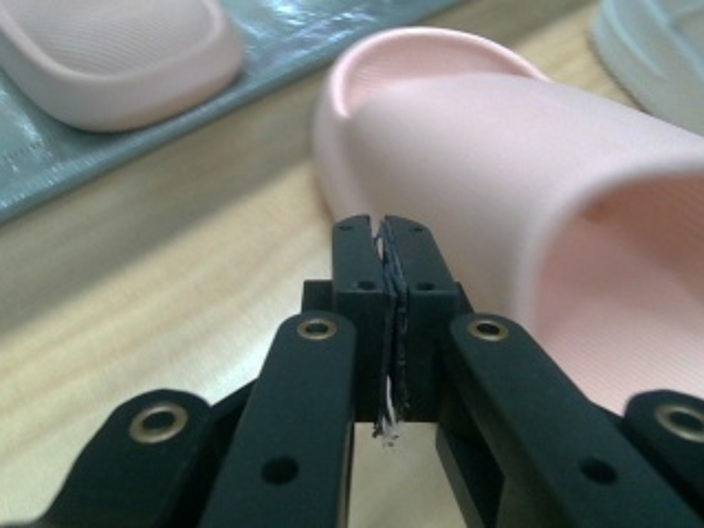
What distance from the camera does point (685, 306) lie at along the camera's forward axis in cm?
14.6

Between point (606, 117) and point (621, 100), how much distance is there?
15.0 cm

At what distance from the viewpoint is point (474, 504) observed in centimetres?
7.1

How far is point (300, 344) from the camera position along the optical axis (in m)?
0.07

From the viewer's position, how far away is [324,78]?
0.23m

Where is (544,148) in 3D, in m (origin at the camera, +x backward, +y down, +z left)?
(-0.104, -0.025, -0.042)

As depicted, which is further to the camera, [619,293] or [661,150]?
[619,293]

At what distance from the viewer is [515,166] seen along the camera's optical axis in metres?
0.10

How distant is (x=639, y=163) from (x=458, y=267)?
0.133ft

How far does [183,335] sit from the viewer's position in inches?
6.15

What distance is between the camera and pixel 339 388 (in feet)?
0.21

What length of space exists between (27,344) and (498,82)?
0.551 feet

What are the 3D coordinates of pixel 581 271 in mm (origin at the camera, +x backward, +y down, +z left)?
(-161, 3, -77)

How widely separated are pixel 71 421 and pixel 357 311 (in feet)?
0.36

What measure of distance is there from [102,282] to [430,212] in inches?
4.63

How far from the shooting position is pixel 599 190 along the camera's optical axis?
0.09m

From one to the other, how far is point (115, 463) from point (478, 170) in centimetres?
9.2

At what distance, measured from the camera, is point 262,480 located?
0.05 meters

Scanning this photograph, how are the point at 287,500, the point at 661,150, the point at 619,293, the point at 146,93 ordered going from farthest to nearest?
the point at 146,93
the point at 619,293
the point at 661,150
the point at 287,500

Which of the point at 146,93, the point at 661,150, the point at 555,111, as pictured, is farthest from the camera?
the point at 146,93

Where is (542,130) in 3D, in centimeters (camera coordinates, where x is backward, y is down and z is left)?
(-11.0, -3.1, -4.4)

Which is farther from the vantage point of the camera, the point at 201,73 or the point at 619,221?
the point at 201,73

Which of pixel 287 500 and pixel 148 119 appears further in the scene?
pixel 148 119
